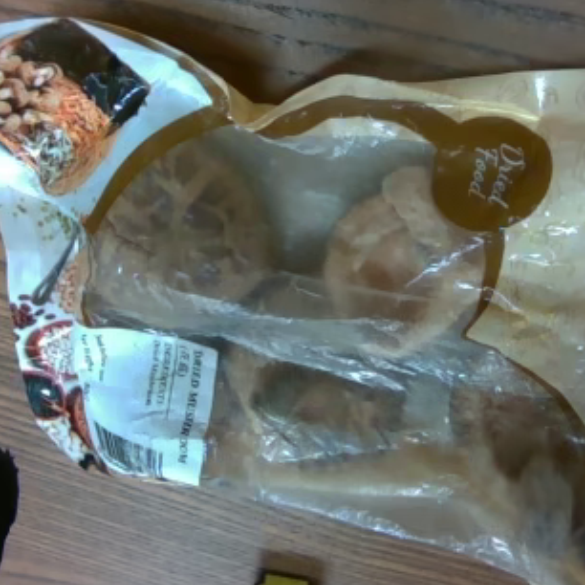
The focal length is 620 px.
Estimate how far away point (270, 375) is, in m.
0.147
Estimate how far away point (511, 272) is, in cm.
12.2
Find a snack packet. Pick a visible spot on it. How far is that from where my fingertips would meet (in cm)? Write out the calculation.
Where the fingertips would meet: pixel (309, 481), depth ≈ 9.5 cm
Snack packet: pixel (385, 293), depth ≈ 13.4 cm
Ahead = object depth − fingertip depth = 13.4 − 9.5 = 3.9 cm
Right of the fingertips ≈ 1.6 cm
Down from the fingertips ≈ -2.6 cm
Straight-line distance = √(ahead² + right² + down²) = √(3.9² + 1.6² + (-2.6)²) = 5.0 cm
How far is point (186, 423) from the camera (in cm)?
15.3
